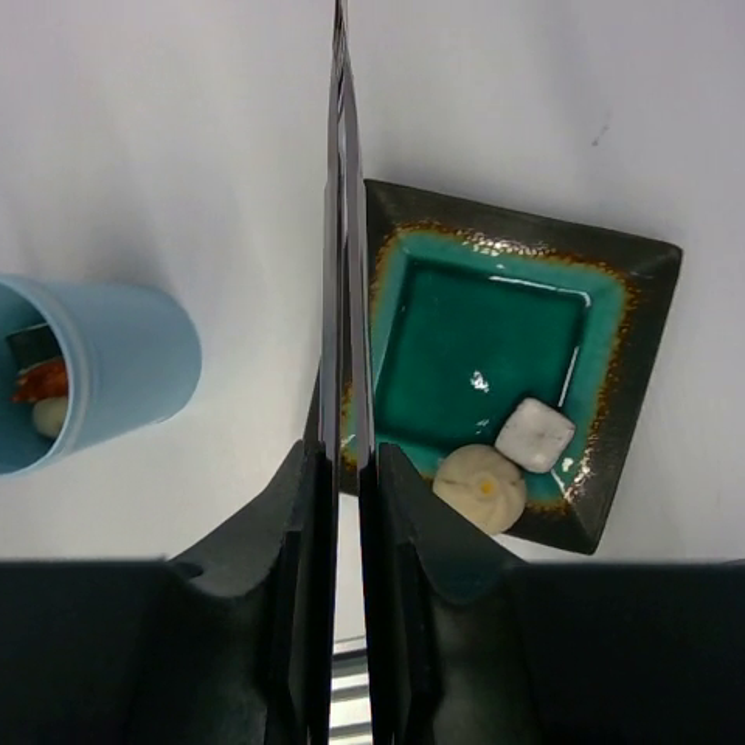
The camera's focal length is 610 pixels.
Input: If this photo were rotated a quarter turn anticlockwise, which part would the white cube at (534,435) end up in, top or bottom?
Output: top
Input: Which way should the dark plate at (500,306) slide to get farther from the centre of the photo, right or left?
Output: right
